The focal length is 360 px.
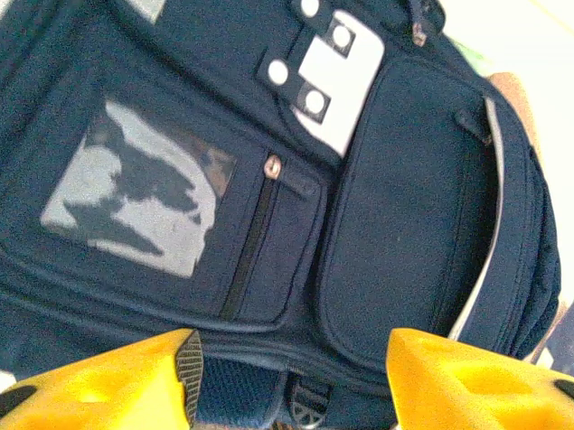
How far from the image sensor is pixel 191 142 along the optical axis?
0.678ft

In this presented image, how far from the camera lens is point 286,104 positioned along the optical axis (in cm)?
23.5

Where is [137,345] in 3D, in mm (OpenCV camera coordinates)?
(-34, 30, 81)

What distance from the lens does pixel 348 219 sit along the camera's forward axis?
245mm

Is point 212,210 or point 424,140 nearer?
point 212,210

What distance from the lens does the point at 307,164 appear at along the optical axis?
24.4 centimetres

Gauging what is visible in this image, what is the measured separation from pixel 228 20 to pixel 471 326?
27.9 centimetres

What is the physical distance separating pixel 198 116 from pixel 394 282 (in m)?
0.178

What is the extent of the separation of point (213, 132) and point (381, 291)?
159 mm

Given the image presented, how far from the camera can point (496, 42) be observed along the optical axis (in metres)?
0.450

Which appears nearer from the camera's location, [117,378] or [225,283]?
[117,378]

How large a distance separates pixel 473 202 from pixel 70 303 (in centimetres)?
30.1

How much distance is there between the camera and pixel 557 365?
46.4 centimetres

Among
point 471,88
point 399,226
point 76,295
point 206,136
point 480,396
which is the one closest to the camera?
point 480,396

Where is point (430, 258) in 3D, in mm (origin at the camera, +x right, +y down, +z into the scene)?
(114, 35, 280)

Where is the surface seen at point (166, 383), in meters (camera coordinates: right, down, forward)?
(-0.025, 0.034, 0.072)

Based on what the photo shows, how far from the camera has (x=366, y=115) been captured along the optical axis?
0.260 meters

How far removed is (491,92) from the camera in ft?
1.067

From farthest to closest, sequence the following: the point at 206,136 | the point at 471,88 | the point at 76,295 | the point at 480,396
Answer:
the point at 471,88 → the point at 206,136 → the point at 76,295 → the point at 480,396

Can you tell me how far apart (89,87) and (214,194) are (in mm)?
84

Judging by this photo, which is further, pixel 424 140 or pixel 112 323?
pixel 424 140

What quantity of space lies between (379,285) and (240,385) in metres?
0.115

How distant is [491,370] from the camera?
0.070 meters
